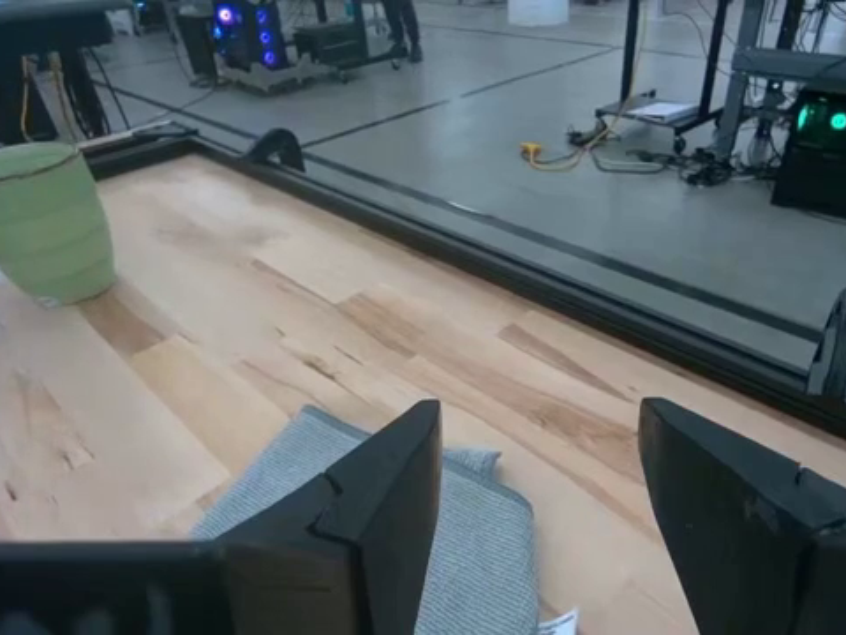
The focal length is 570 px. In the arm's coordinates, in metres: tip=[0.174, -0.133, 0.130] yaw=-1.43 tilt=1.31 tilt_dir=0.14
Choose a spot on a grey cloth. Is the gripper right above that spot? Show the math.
Grey cloth: at (480, 544)
Spot straight below the gripper: below the image
Gap right in the image ≈ -0.013 m
Gap up in the image ≈ 0.065 m
Image right, in the arm's axes = (cos(yaw), sin(yaw)) = (cos(-1.43), sin(-1.43)) = (0.140, -0.990)
Image up, in the arm's axes = (-sin(yaw), cos(yaw)) = (0.990, 0.140)
Move = gap right × image right + gap up × image up = -0.013 × (0.140, -0.990) + 0.065 × (0.990, 0.140) = (0.063, 0.022) m
Goal = tip + move = (0.174, -0.133) + (0.063, 0.022) = (0.237, -0.111) m
Distance to move = √(0.063² + 0.022²) = 0.067 m
Lined up (within 0.02 m)? 0.067 ≥ 0.02, so no
